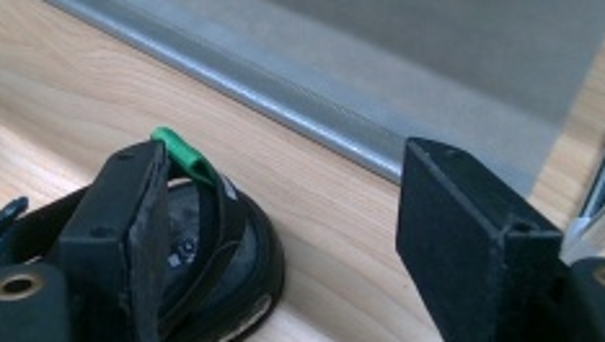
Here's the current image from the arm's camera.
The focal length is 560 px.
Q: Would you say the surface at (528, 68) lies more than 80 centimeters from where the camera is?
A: No.
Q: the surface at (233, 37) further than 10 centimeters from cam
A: Yes.
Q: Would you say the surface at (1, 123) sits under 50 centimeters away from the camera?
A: Yes.
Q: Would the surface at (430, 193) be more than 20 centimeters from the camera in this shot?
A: No.
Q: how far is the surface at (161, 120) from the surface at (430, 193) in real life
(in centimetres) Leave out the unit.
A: 23.3
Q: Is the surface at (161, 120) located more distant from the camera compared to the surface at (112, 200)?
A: Yes.
